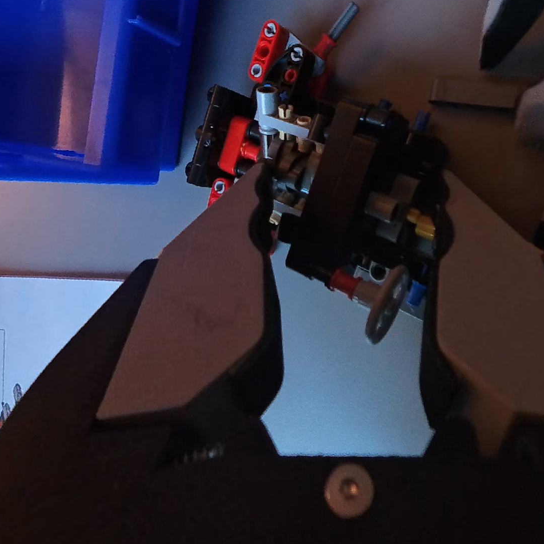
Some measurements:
### distance from point (137, 440) to the printed sheet at pixel (29, 311)? Report lengths in metres.
approximately 0.253 m

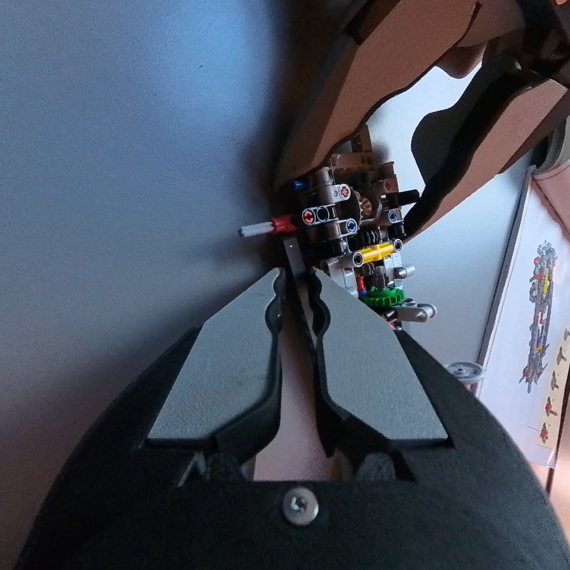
### distance from the instruction sheet at pixel (544, 330) to point (14, 26)? Report lengths in metres.
approximately 0.442 m

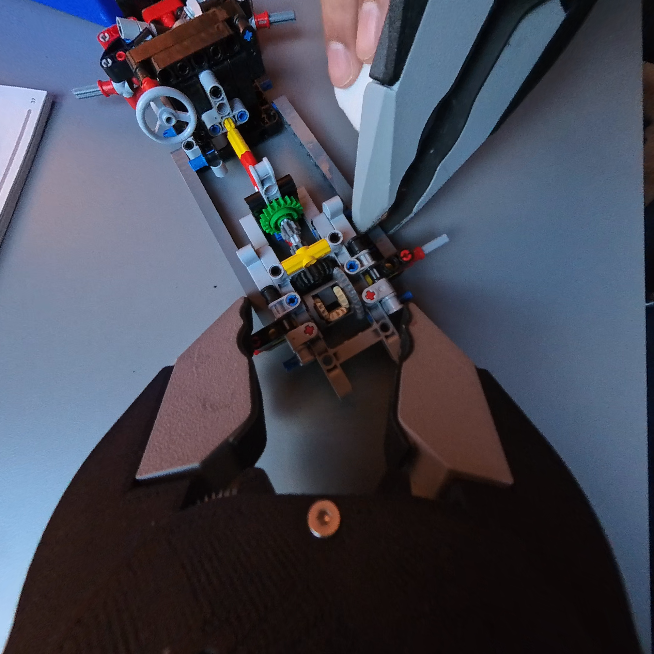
### distance from the toy-brick car chassis at pixel (305, 258) to the white booklet at pixel (17, 141)? Report lengths in metres.
approximately 0.190 m

